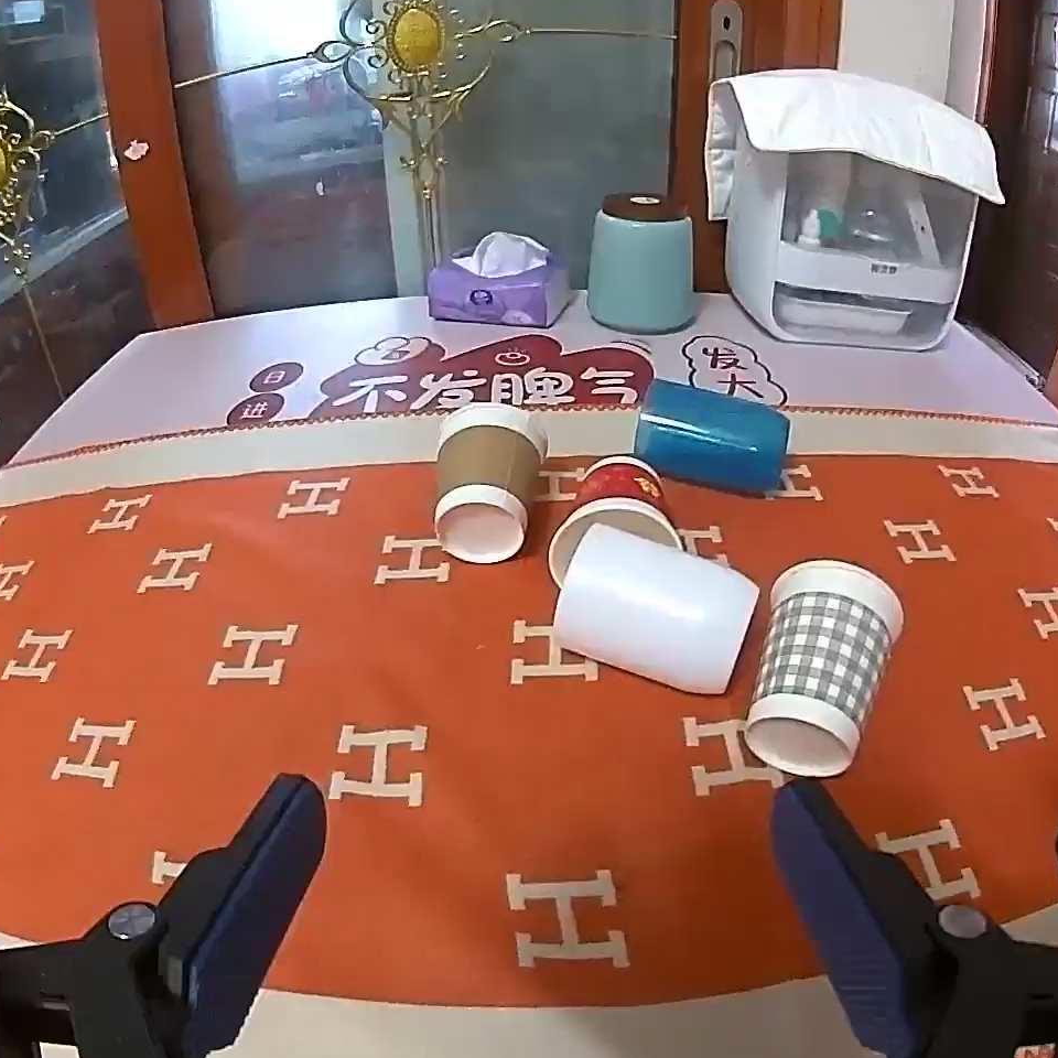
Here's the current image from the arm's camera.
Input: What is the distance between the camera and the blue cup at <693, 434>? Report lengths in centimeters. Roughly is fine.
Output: It's roughly 45 centimeters from the lens.
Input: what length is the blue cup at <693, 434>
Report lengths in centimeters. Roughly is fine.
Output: I'd say 10 centimeters.
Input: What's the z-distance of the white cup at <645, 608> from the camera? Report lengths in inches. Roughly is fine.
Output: It's 13 inches away.
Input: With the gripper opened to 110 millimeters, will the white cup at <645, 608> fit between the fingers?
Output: Yes.
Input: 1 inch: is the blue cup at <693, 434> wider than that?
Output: Yes.
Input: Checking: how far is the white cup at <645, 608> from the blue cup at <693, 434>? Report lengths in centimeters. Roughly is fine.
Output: 17 centimeters or so.
